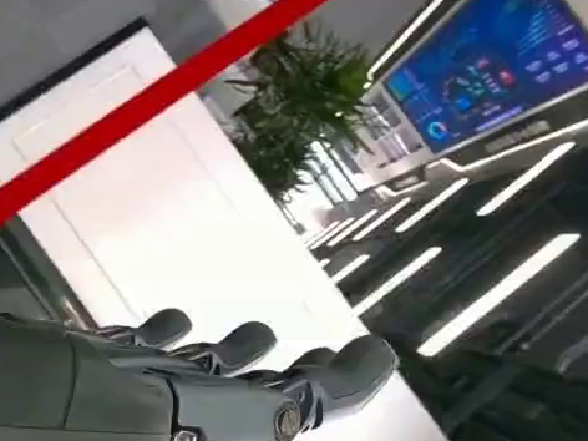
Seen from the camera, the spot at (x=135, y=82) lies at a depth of 2.606 m.
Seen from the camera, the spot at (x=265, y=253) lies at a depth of 2.623 m.
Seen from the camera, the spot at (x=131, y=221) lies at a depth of 2.501 m.
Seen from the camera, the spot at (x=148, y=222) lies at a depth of 2.517 m.
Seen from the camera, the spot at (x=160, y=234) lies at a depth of 2.528 m.
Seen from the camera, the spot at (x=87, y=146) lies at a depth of 0.835 m.
